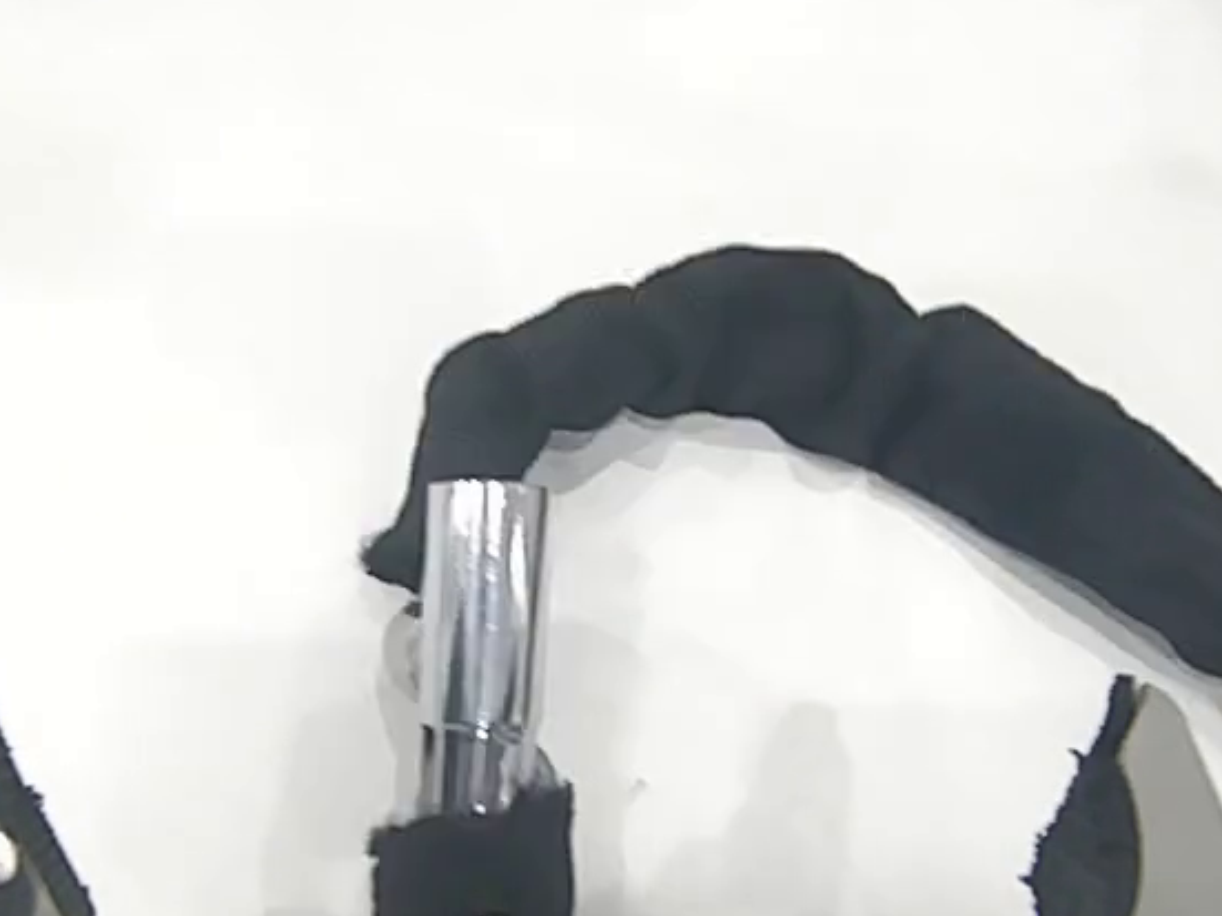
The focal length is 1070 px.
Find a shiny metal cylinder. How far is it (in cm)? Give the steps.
Position in the image: (480, 591)
Edges: (473, 812), (485, 479)
Size in pixels = sqrt((485 - 473)^2 + (812 - 479)^2) = 333 px
Physical size ≈ 4.7 cm
Distance from the camera = focal length * physical size / size in pixels = 1070 * 4.7 / 333 = 15.1 cm
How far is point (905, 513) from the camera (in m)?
0.199
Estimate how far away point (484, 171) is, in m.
0.230
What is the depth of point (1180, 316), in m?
0.217
